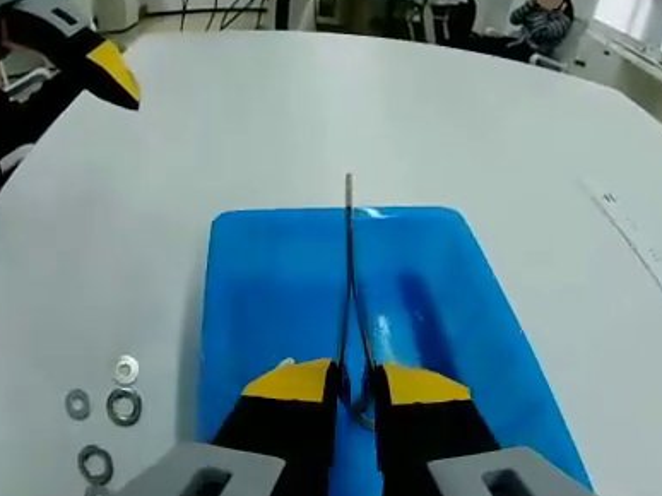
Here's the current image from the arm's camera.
How far from the camera would you say the point at (589, 467) is (centimeters)? Tell me briefly.
Looks like 12.8 cm.
How far from the camera would you say the point at (389, 286) is (centimeters)? Tell me briefly.
Looks like 20.3 cm.
How far from the camera would you say the point at (137, 2) is (centimeters)? Tell me briefly.
Looks like 302.2 cm.
How far from the camera would you say the point at (447, 233) is (centimeters)? Tell me briefly.
Looks like 17.7 cm.
